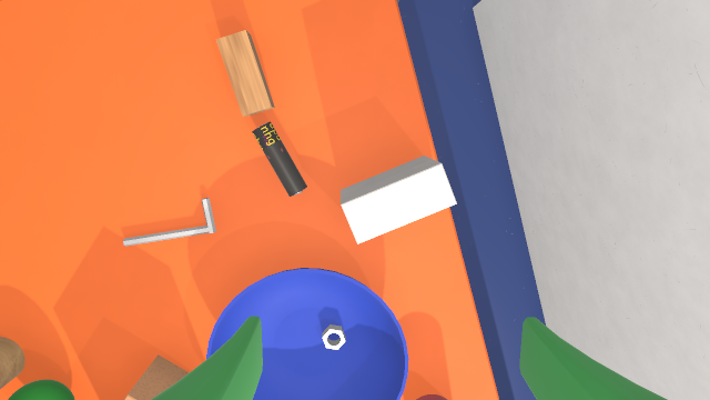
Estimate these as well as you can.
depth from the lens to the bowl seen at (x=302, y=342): 45 cm.
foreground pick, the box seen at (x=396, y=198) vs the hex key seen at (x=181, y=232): The box.
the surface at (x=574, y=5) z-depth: 78 cm.
